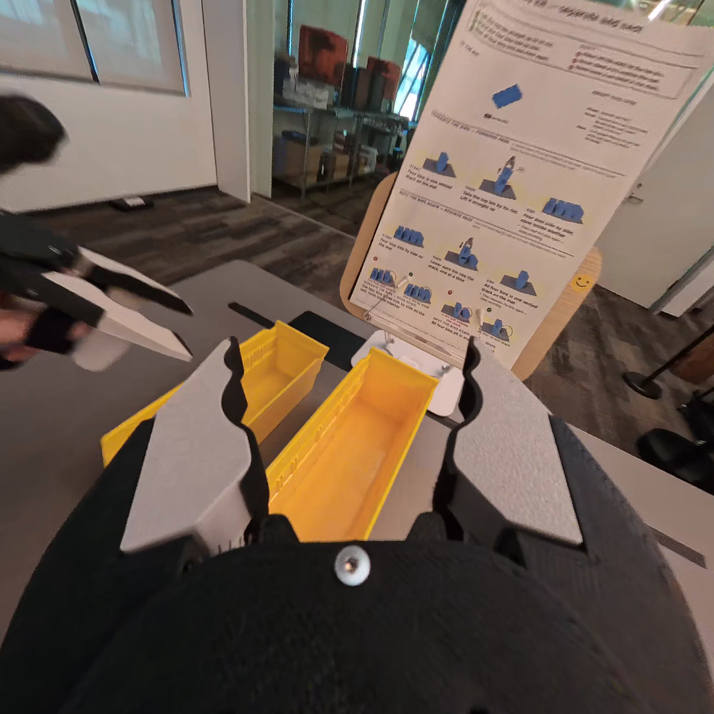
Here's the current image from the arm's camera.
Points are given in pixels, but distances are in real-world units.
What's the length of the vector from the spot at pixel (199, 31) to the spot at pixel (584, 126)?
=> roughly 3.48 m
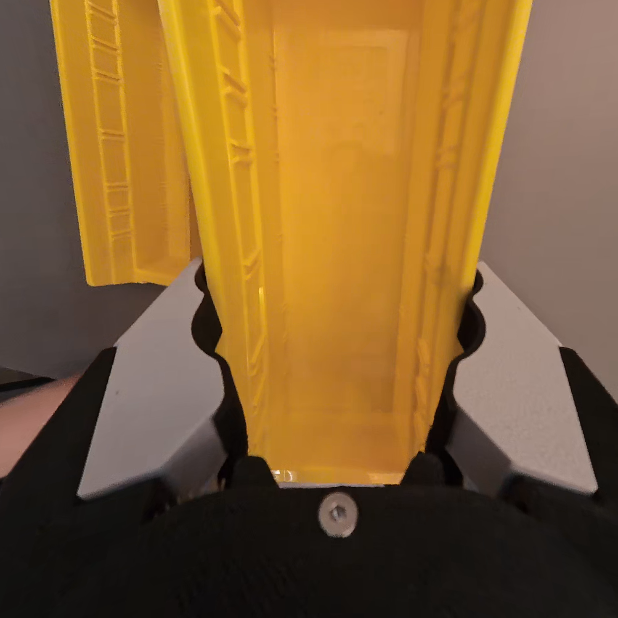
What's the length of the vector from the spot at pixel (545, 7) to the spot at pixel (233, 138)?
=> roughly 0.31 m
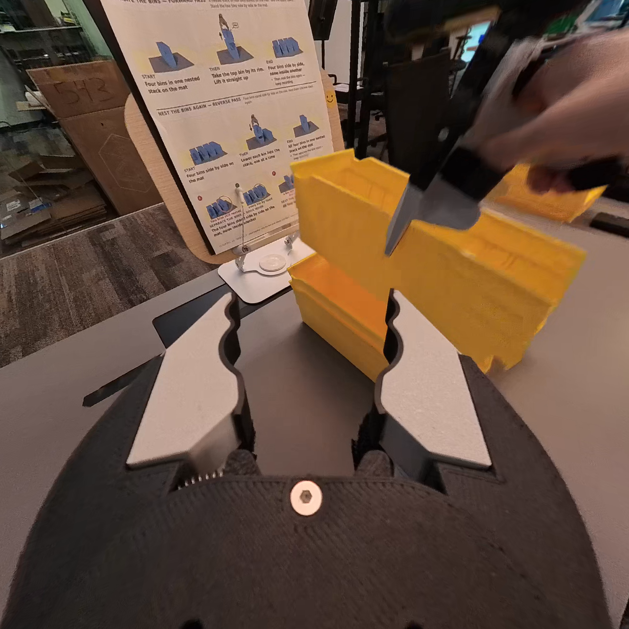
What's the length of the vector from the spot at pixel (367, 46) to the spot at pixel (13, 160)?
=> roughly 4.68 m
